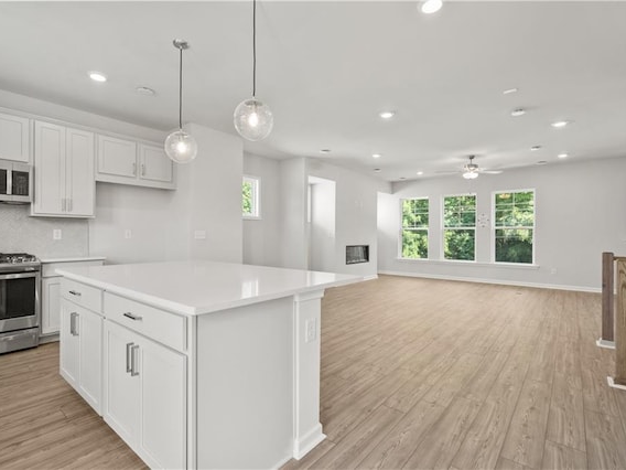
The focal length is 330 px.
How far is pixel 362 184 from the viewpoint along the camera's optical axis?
8.43 m

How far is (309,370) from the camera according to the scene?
1820 millimetres

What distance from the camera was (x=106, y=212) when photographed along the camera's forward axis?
4.29m

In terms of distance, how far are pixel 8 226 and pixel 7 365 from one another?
4.87ft

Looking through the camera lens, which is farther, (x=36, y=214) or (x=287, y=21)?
(x=36, y=214)

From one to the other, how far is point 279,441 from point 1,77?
4.16 metres

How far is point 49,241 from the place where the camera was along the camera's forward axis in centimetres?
383

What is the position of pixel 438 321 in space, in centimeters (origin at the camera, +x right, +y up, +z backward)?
(170, -118, -452)

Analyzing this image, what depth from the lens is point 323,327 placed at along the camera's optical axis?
420 cm

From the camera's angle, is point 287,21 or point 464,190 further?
point 464,190

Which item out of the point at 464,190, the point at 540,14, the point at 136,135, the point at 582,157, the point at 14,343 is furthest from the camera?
the point at 464,190

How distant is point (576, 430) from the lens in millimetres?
2035

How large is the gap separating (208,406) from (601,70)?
13.6 feet

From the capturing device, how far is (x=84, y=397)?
2174 millimetres

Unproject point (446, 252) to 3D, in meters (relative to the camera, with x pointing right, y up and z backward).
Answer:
(3.52, -0.45, -8.72)

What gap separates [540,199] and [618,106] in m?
3.85

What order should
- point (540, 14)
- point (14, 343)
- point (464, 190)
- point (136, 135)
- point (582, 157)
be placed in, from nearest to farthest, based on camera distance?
point (540, 14) → point (14, 343) → point (136, 135) → point (582, 157) → point (464, 190)

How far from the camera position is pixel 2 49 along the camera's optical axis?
2.71 meters

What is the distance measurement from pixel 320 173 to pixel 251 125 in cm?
497

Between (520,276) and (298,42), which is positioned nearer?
(298,42)

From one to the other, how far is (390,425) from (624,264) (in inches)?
94.2

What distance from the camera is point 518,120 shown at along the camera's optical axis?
440cm

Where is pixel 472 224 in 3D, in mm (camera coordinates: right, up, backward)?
(3988, 265, -8308)
